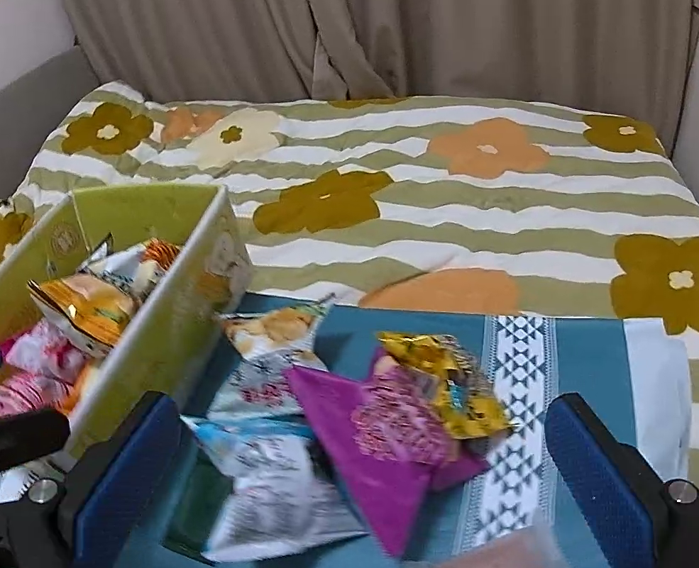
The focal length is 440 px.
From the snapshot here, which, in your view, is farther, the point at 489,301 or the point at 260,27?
the point at 260,27

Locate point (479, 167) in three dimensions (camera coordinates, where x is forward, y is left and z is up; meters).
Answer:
(0.915, -0.287, 0.257)

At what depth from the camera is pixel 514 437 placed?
0.32 metres

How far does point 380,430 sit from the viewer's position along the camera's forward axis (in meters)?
0.25

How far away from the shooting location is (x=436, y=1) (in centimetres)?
106.6

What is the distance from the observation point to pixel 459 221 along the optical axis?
808 mm

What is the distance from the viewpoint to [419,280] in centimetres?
71.3

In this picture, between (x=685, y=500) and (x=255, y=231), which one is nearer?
(x=685, y=500)

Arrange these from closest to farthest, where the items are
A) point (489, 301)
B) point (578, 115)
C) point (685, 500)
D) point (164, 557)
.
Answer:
point (685, 500), point (164, 557), point (489, 301), point (578, 115)

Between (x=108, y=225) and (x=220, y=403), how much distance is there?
0.30m

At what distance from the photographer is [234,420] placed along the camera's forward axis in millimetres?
338

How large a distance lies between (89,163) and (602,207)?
51.83 inches

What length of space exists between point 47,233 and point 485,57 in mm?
1219

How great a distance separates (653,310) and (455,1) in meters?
1.01

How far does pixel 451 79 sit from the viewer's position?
48.08 inches

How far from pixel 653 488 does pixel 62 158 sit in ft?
4.70

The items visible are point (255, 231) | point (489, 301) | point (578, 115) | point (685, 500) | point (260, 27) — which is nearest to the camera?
point (685, 500)

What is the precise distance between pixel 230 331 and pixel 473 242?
1.741 ft

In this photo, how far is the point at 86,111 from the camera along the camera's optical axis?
120.5 cm

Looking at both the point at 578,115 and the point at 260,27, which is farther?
the point at 260,27

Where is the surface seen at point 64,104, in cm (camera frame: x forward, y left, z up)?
(125.8, 105.6, 65.1)

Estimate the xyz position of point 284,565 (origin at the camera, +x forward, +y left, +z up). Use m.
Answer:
(0.275, 0.049, -0.210)

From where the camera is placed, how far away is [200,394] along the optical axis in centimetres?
38.8
